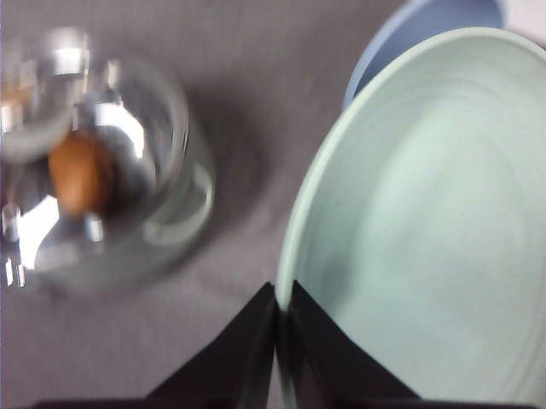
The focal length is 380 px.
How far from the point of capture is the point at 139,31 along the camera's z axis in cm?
57.2

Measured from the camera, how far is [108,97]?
413mm

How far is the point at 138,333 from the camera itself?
40.1 cm

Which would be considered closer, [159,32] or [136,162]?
[136,162]

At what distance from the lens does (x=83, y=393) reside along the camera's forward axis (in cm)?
38.2

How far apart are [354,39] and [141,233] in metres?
0.413

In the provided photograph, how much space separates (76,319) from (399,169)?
38.9 centimetres

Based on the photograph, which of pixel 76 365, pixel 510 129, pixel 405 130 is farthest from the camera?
pixel 76 365

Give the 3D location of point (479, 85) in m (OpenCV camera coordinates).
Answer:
(0.081, -0.048, 0.159)

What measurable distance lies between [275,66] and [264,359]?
1.640 feet

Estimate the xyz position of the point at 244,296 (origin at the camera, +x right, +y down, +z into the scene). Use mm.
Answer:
(-39, 100, 413)

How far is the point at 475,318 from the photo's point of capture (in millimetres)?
185

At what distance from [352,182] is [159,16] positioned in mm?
559

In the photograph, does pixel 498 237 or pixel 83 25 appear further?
pixel 83 25

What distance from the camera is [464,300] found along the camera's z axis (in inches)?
7.18

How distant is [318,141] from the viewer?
488mm

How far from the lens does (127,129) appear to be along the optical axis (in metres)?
0.440

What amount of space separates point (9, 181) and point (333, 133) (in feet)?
1.435

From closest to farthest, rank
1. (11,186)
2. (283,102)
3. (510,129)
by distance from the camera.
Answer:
(510,129)
(11,186)
(283,102)

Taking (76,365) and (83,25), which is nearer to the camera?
(76,365)

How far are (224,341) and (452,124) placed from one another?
0.131m

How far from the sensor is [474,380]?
0.597ft

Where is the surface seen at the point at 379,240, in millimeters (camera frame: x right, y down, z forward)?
(41, 15, 160)
